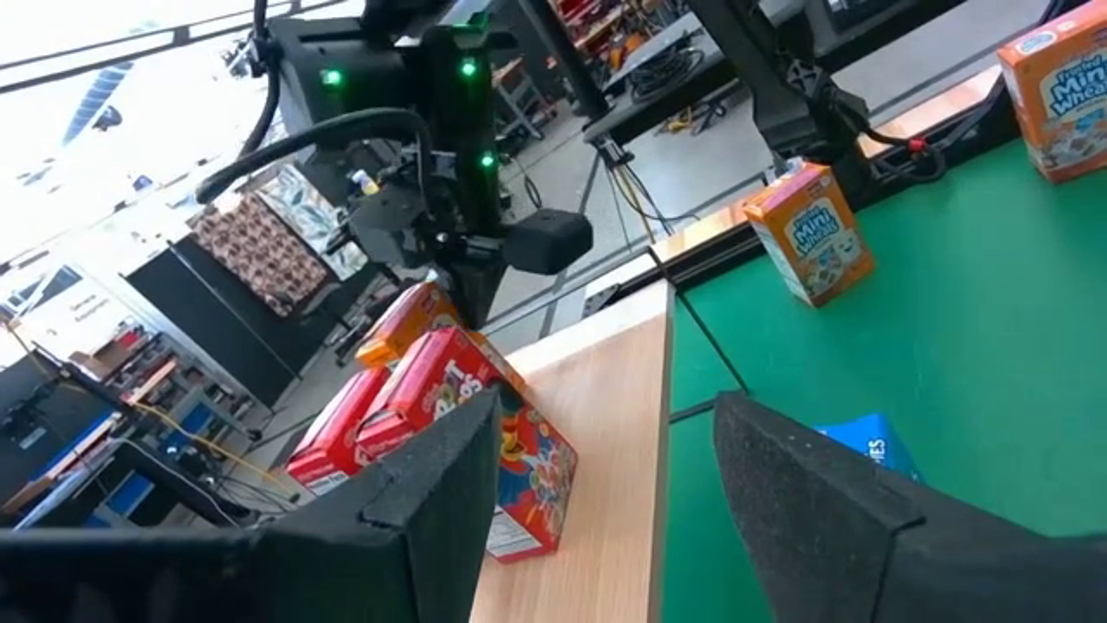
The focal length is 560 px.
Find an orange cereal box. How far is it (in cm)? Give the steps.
Pixel: (421, 312)
Endpoints: (357, 353), (447, 298)
Apparent size = √((447 − 357)² + (353 − 298)²) = 105 px
Real size ≈ 8.0 cm
Depth = focal length × real size ÷ apparent size = 560 × 8.0 ÷ 105 = 42.7 cm
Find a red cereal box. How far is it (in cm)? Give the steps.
Pixel: (324, 461)
Endpoints: (306, 487), (388, 375)
Apparent size = √((388 − 306)² + (487 − 375)²) = 139 px
Real size ≈ 7.8 cm
Depth = focal length × real size ÷ apparent size = 560 × 7.8 ÷ 139 = 31.4 cm
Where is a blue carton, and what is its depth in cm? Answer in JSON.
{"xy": [867, 435], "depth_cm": 27.2}
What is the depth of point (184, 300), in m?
4.859
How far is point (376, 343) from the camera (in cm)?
39.7
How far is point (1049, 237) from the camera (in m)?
0.443
